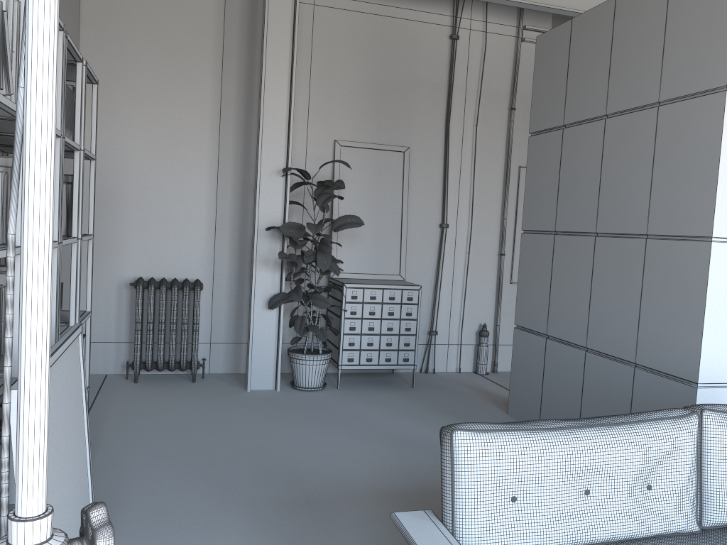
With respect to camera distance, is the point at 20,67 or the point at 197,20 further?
the point at 197,20

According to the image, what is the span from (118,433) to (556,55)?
172 inches

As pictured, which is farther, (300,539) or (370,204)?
(370,204)

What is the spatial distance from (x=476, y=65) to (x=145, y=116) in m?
3.50

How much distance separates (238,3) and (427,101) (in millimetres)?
2151

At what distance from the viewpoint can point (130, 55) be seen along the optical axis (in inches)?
233

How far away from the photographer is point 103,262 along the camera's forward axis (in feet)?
19.7

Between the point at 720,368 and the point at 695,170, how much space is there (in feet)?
3.71

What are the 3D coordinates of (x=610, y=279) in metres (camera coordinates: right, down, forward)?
(1.67, 0.05, 4.27)

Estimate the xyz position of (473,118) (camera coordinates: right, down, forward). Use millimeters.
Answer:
(1203, -1686, 6907)

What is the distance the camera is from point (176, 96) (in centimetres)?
605

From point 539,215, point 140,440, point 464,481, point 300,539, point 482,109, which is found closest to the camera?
point 464,481

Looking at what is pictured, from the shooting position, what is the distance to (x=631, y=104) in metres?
4.13

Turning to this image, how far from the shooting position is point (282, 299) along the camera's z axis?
18.7 ft

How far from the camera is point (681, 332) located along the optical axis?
364 cm

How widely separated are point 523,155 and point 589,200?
2.72 meters

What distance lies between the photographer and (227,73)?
6.16 metres

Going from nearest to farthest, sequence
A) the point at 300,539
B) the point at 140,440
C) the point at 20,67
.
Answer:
the point at 20,67 → the point at 300,539 → the point at 140,440

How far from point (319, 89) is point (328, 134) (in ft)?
1.49

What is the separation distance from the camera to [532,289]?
17.1ft

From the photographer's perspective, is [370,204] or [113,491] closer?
[113,491]

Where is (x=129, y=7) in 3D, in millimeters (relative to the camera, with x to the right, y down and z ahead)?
(-2180, -2471, 5868)

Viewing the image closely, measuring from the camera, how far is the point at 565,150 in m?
4.83
